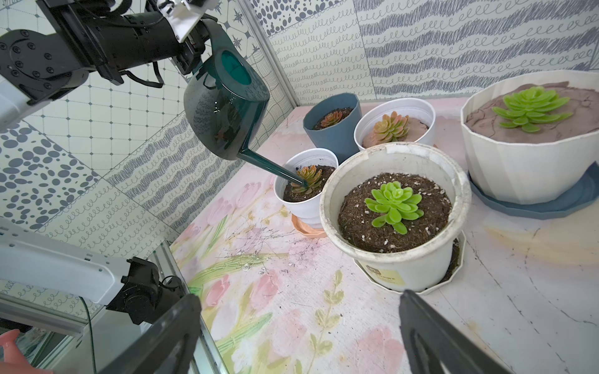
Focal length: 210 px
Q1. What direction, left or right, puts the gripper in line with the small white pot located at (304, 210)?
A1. It's right for the small white pot located at (304, 210).

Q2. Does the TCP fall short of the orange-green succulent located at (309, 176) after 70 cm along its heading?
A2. no

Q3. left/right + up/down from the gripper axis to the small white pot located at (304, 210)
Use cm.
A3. To line the gripper up with the small white pot located at (304, 210) in its own frame, it should move 1.2 cm right and 11.4 cm down.

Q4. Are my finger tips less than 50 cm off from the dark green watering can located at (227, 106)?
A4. yes

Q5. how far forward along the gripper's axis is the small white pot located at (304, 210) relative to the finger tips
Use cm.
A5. I'd say 24.3 cm.

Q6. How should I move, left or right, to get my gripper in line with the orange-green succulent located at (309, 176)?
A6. Right, that's it.

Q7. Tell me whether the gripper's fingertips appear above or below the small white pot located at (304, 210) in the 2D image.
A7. In the 2D image, the gripper's fingertips are below the small white pot located at (304, 210).

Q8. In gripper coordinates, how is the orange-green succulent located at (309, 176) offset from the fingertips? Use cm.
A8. Using the gripper's own axes, the move from the fingertips to the orange-green succulent located at (309, 176) is 2.1 cm right, 7.8 cm down and 29.4 cm forward.

